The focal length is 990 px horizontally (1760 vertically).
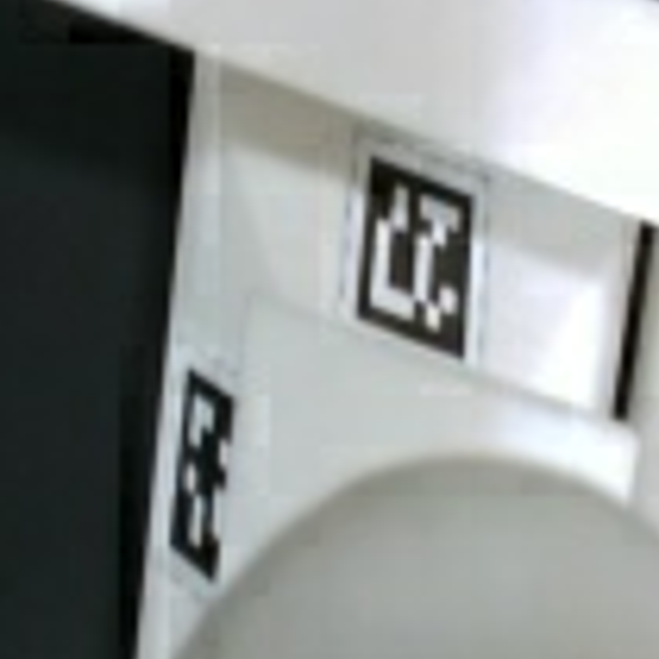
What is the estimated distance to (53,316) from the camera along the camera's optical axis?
0.198 meters

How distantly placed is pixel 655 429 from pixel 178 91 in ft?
0.317

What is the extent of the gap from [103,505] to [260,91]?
5.9cm

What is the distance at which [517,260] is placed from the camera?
0.184m

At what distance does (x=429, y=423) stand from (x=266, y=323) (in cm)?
2.4

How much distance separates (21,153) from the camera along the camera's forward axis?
0.194 meters

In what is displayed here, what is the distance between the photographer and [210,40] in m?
0.163

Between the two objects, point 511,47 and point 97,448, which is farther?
point 97,448

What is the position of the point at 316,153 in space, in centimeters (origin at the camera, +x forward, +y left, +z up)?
(18.1, 0.2, 1.8)

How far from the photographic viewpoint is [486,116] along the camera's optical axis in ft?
0.546

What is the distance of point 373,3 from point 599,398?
2.44 inches

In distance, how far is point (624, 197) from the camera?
0.169 m

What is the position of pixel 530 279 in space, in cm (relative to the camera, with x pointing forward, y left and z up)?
(18.4, -3.8, 0.5)

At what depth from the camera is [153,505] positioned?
0.193 m

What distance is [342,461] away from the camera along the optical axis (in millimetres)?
137

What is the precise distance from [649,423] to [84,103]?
0.111 m

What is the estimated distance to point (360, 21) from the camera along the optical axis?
0.538 ft

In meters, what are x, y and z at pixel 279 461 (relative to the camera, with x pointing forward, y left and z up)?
(0.137, 0.007, -0.010)

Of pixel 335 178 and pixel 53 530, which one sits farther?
pixel 53 530

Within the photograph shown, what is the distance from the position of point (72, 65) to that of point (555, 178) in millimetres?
92
